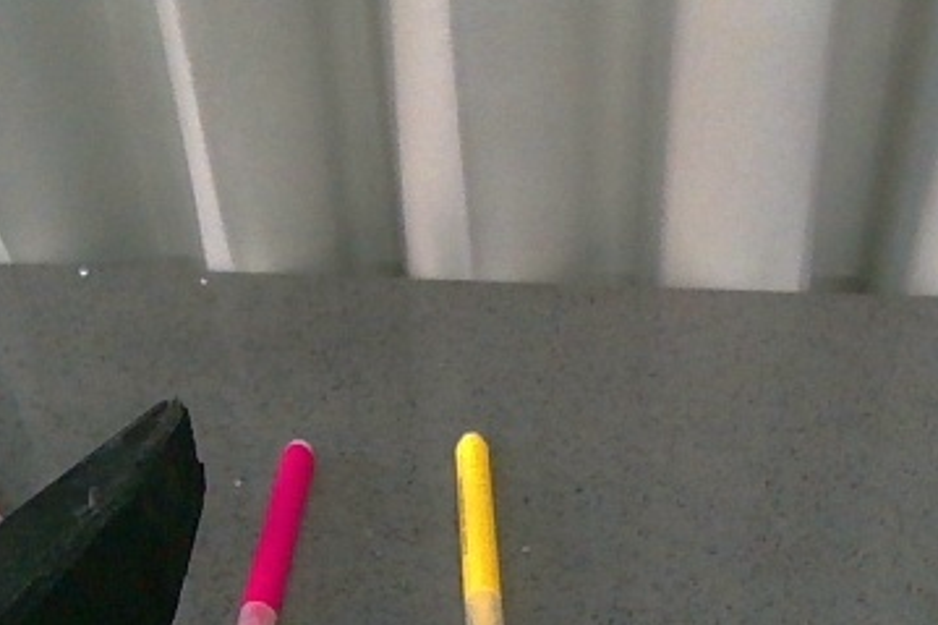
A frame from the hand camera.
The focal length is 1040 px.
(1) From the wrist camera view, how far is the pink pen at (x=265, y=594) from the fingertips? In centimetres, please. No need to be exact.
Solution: The gap is 38 centimetres.
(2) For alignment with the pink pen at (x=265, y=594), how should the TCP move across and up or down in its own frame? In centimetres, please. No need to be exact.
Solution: Move the gripper 12 centimetres left and 29 centimetres down.
